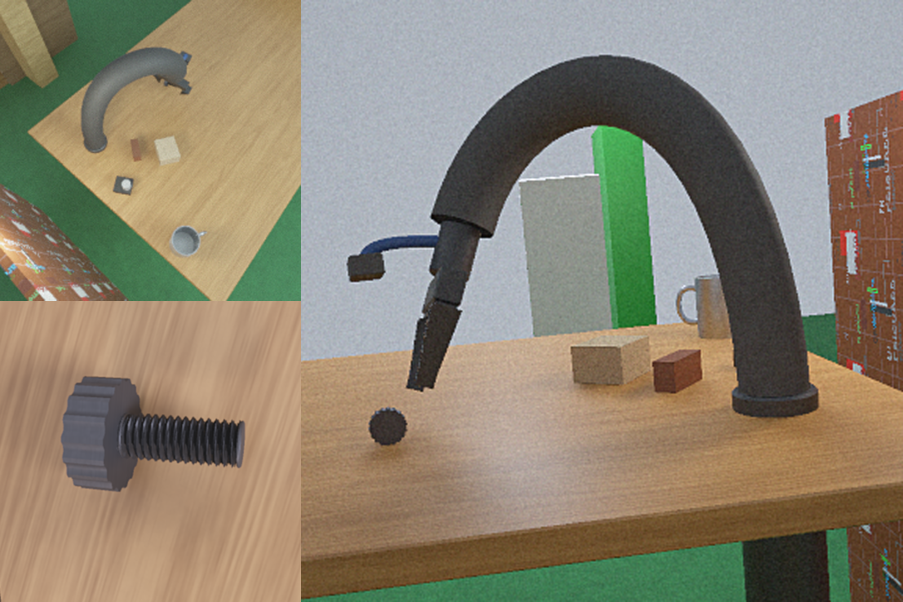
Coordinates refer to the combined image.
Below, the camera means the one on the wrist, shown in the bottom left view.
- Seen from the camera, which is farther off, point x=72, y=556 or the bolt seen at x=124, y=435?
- Point x=72, y=556, by depth.
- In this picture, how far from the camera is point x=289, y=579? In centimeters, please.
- Close to 16cm.
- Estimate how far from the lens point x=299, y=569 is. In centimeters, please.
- It's 16cm away.
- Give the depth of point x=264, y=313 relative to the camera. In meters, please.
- Roughly 0.16m from the viewpoint.
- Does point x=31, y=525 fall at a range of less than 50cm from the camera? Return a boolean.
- true
